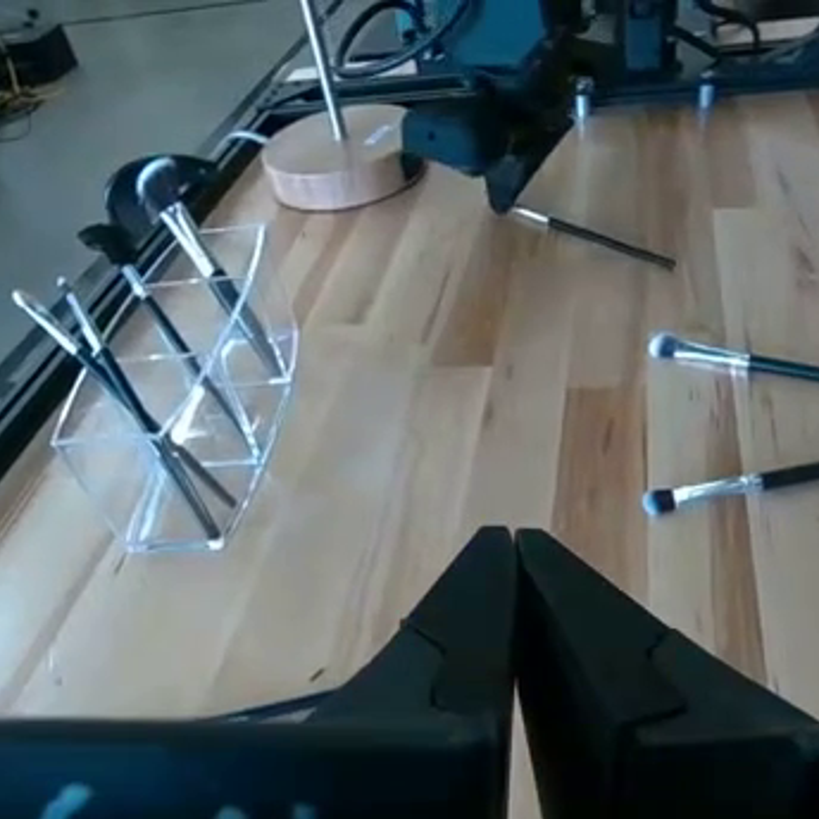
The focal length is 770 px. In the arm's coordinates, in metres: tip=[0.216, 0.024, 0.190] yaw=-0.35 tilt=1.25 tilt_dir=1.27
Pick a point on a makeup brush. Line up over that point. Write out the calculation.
Makeup brush: at (677, 348)
Where the gripper would land: below the image
Gap right in the image ≈ 0.093 m
Gap up in the image ≈ 0.297 m
Image right, in the arm's axes = (cos(yaw), sin(yaw)) = (cos(-0.35), sin(-0.35)) = (0.939, -0.343)
Image up, in the arm's axes = (-sin(yaw), cos(yaw)) = (0.343, 0.939)
Move = gap right · image right + gap up · image up = 0.093 · (0.939, -0.343) + 0.297 · (0.343, 0.939) = (0.189, 0.247) m
Goal = tip + move = (0.216, 0.024) + (0.189, 0.247) = (0.405, 0.271) m
Length of the move = √(0.189² + 0.247²) = 0.311 m
Lined up already (within 0.02 m)? 0.311 ≥ 0.02, so no
